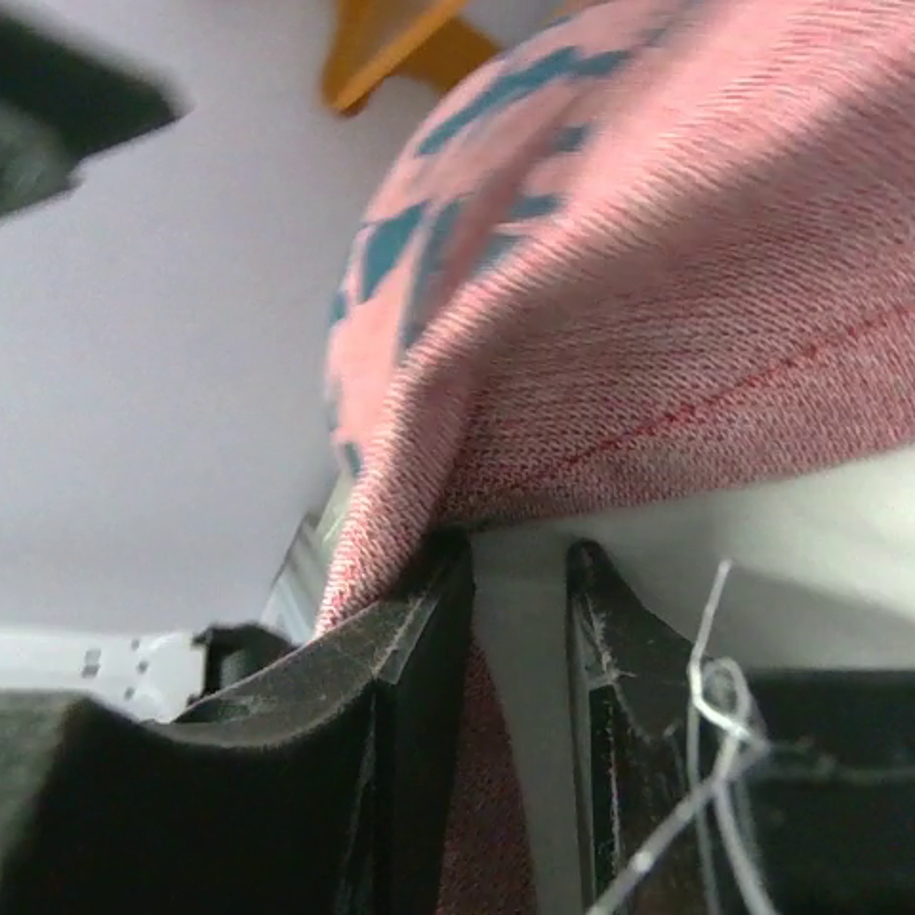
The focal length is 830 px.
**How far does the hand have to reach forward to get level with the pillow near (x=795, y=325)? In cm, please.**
1.5

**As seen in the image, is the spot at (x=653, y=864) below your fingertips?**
yes

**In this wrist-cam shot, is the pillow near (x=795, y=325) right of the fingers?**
yes

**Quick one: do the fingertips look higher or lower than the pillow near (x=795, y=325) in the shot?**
lower

